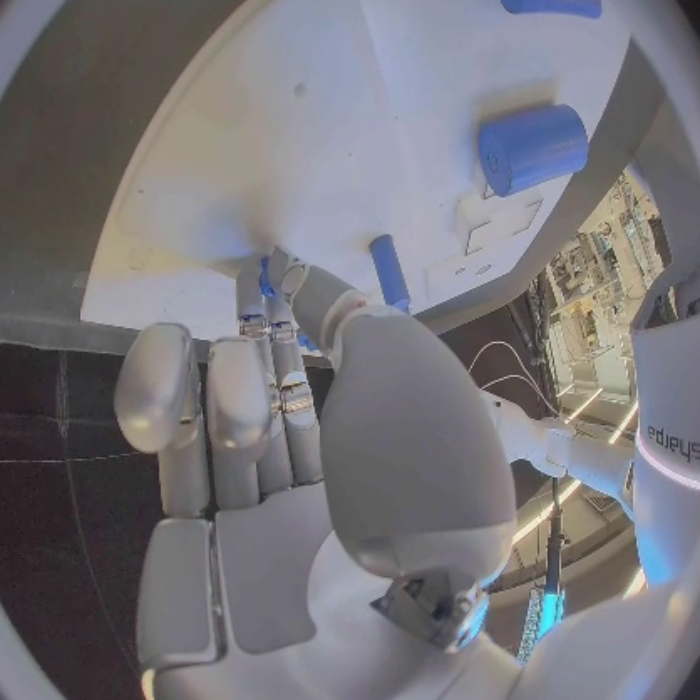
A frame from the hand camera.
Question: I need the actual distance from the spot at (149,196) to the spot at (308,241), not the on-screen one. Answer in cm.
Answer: 10.1

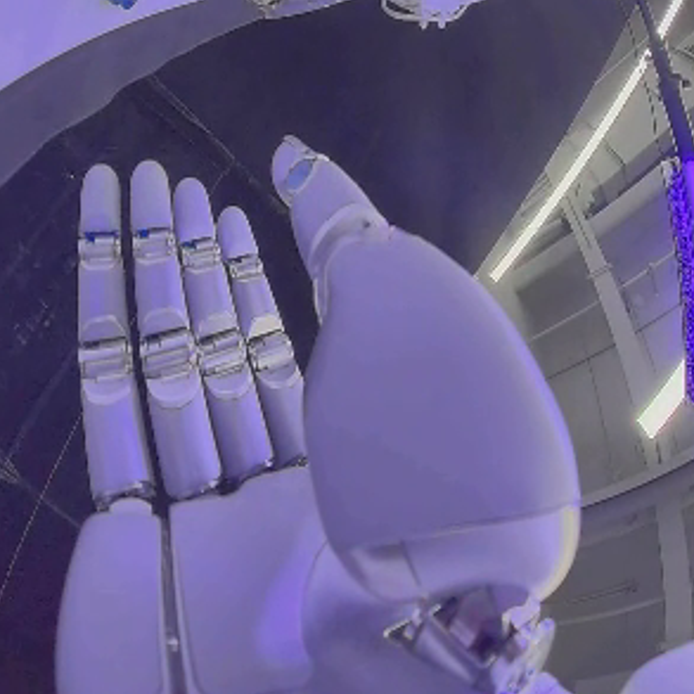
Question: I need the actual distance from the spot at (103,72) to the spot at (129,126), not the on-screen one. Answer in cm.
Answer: 51.9

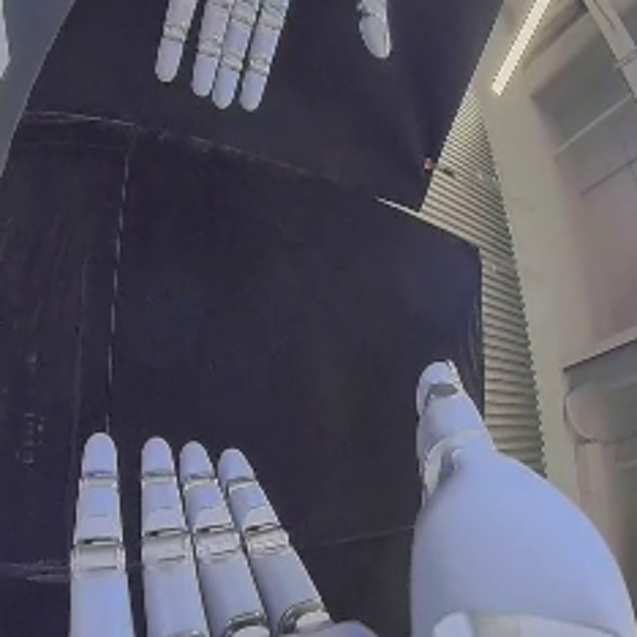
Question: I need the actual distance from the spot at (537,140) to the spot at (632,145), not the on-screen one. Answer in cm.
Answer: 63.8

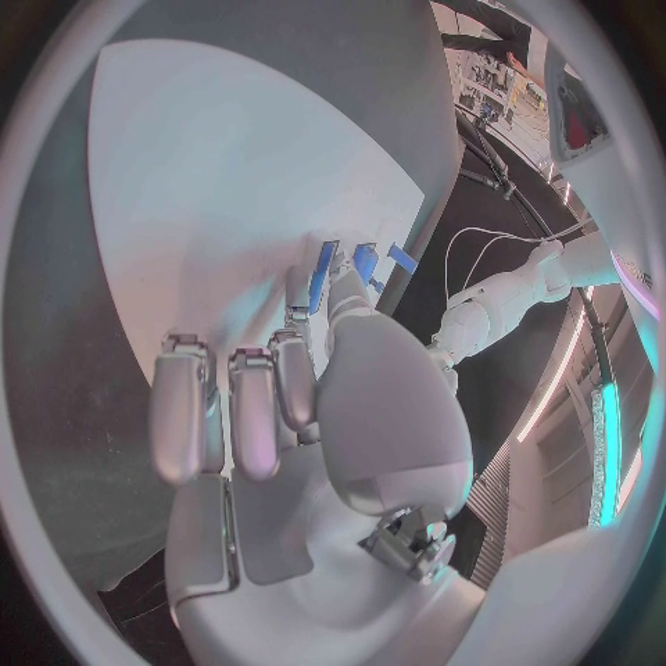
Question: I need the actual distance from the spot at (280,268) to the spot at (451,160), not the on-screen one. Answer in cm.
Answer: 49.9

